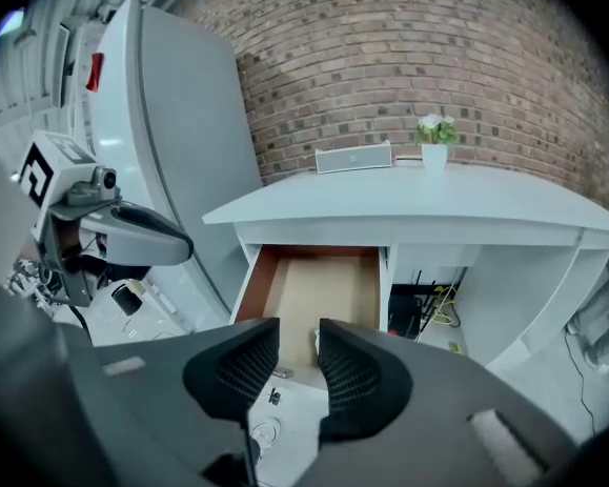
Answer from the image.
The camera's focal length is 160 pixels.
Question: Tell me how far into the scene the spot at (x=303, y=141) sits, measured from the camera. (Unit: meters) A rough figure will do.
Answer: 0.67 meters.

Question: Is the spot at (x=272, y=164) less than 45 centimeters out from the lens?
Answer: Nope.

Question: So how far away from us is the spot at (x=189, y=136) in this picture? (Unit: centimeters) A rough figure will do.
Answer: 36 centimeters.

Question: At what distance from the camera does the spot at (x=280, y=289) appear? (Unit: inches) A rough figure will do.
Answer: 16 inches.

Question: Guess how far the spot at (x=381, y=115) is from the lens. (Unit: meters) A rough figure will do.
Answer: 0.52 meters.

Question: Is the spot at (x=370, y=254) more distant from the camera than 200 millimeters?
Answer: Yep.

